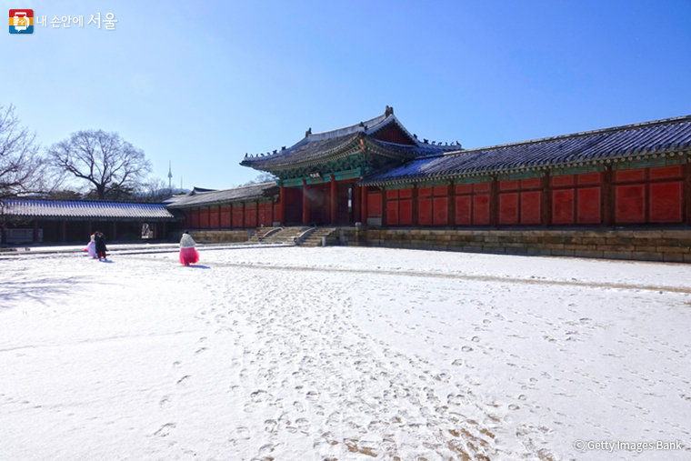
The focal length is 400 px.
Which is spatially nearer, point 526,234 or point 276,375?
point 276,375

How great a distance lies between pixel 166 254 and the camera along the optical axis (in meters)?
17.6

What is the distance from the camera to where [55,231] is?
32000 millimetres

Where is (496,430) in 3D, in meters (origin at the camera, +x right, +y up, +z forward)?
(0.96, -1.26, 2.54)

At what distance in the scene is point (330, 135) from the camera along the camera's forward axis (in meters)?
30.4

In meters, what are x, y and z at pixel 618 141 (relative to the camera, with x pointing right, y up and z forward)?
(9.80, 3.20, 14.43)

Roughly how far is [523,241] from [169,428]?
16122 mm

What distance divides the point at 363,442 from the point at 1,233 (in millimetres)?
36406

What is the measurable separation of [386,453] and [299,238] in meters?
20.5

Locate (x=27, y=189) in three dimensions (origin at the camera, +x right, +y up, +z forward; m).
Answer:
(-10.92, 1.41, 13.83)

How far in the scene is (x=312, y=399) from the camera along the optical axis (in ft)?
9.72

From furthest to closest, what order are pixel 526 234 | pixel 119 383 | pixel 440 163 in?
pixel 440 163 → pixel 526 234 → pixel 119 383

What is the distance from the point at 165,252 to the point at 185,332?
15.5 meters

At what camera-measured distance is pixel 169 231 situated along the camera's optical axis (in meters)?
38.5

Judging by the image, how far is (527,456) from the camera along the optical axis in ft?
7.48

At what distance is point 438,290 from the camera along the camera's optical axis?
24.3 ft

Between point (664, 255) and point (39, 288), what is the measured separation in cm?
1694

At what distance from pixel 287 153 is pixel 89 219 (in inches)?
665

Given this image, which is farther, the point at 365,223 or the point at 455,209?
the point at 365,223

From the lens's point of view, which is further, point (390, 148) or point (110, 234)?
point (110, 234)

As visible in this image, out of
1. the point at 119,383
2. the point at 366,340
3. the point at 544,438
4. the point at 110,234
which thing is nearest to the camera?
the point at 544,438

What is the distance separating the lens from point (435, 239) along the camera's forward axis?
1930 cm

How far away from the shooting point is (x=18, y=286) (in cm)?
809
